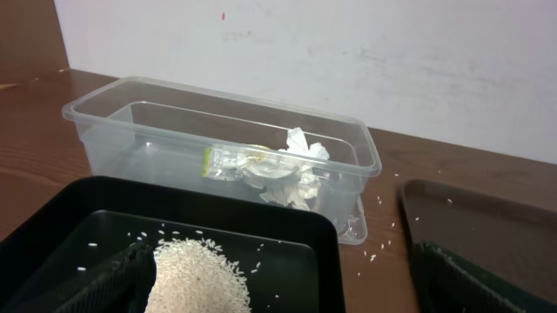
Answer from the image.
* **the black tray at pixel (105, 208) depth from viewpoint (centimeters):** 30.1
* **distance camera to the rice at pixel (200, 286) (centimeters):** 24.9
* **axial distance tip to the brown tray at pixel (492, 229) (centimeters):** 22.6
* **finger alignment to the rice at pixel (200, 286) (centimeters; use signs: + is right and up):** -7.0, -14.1
* **TCP lateral offset to the brown tray at pixel (492, 229) (centimeters; count right as positive):** 28.7
* **side shift to align with the black tray at pixel (105, 208) (centimeters; count right as positive):** -18.7
